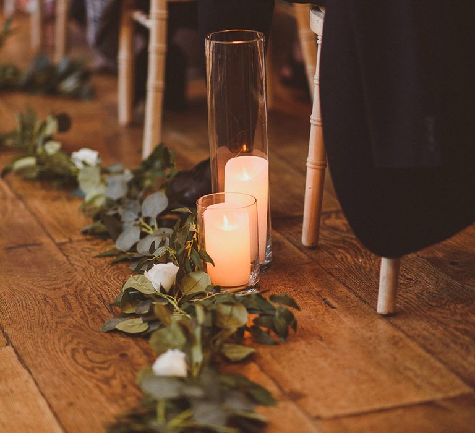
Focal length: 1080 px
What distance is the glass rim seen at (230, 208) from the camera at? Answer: 174 cm
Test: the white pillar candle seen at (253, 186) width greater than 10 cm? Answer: No
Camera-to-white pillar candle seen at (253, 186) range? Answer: 184 cm
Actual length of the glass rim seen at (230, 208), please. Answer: 10 cm
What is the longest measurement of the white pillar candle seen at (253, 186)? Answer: 18 cm
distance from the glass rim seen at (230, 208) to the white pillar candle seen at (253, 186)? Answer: 12 cm
